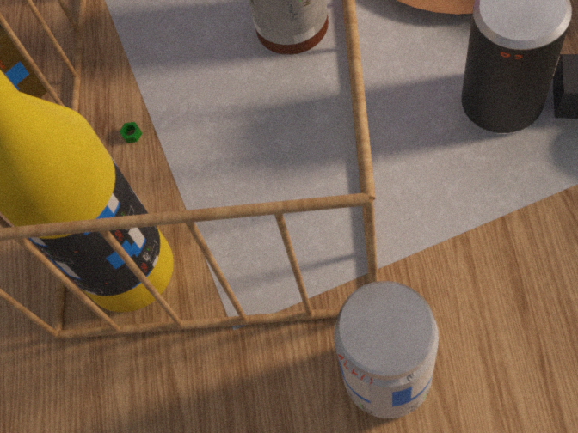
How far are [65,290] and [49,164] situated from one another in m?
0.222

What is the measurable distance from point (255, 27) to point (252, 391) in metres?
0.321

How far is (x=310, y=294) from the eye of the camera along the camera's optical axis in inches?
24.43

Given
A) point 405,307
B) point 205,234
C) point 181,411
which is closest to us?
point 405,307

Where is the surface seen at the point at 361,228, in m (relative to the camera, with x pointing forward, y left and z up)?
(0.638, -0.058, -0.010)

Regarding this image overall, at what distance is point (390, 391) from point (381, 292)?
0.202 ft

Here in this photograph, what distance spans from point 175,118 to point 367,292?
29.5cm

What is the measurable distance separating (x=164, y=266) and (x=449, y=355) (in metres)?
0.225

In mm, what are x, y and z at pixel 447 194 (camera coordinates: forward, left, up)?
(642, -126, 17)

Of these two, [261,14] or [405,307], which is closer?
[405,307]

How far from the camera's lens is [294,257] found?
49.9 centimetres

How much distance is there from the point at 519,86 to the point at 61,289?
1.268 feet

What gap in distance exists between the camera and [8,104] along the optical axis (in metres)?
0.416

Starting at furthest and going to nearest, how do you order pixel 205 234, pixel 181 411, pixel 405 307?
pixel 205 234, pixel 181 411, pixel 405 307

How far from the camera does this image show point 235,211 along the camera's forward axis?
0.435 m

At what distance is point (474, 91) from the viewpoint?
2.051 ft

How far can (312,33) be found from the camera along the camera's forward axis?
701mm

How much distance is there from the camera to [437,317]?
1.975 feet

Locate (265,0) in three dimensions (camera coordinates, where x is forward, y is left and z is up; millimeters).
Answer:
(654, 19, 177)

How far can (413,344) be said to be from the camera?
46.8 cm

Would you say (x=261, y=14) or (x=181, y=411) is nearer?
(x=181, y=411)

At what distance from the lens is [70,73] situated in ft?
2.366
